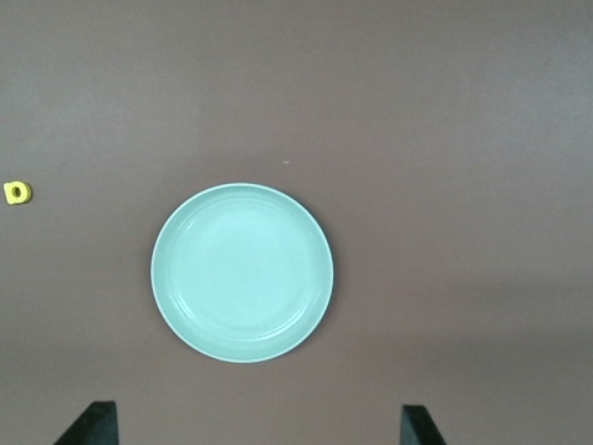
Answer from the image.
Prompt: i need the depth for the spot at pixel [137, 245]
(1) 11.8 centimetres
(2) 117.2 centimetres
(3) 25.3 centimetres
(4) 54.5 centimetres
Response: 4

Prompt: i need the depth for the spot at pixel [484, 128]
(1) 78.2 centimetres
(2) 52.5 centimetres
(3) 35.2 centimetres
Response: 2

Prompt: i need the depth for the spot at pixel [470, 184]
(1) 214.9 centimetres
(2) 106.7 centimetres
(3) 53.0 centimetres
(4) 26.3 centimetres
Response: 3

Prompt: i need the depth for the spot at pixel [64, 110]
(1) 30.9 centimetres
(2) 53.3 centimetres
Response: 2

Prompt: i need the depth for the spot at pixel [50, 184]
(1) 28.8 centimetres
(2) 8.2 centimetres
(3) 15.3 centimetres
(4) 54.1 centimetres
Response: 4

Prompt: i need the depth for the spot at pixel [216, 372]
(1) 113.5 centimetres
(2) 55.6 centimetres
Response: 2

